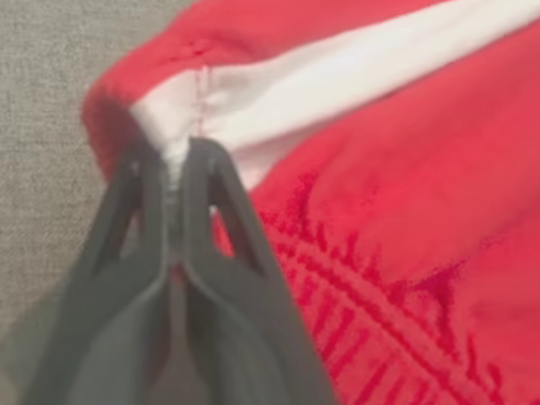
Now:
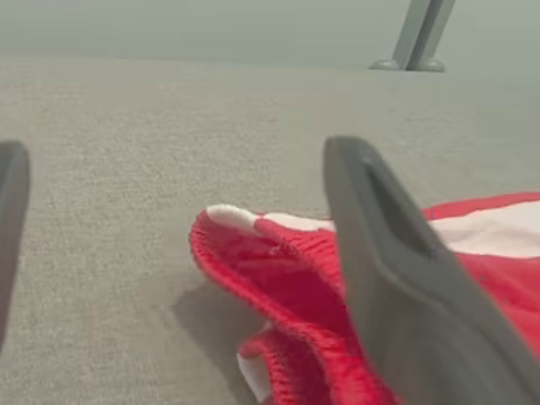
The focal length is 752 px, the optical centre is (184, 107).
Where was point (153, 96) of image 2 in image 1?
out of view
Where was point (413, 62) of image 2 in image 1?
out of view
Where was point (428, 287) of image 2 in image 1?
on the gripper
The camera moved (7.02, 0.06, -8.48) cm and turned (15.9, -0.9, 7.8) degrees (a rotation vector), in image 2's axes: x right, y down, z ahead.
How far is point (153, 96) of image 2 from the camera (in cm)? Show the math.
Match in image 1: out of view, so can't triangulate
Estimated depth: about 42.7 cm
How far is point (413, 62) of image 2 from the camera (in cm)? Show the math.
Match in image 1: out of view, so can't triangulate
Estimated depth: about 91.1 cm
